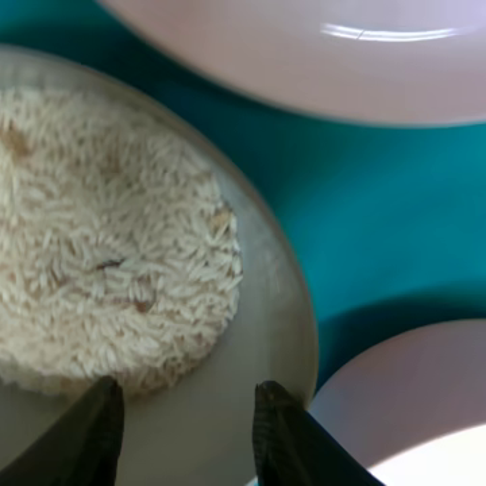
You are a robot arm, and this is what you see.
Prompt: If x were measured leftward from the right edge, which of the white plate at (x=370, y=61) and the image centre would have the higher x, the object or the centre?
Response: the centre

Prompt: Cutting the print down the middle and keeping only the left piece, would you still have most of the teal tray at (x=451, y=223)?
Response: no

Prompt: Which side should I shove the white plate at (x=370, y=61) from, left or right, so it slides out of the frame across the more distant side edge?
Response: right

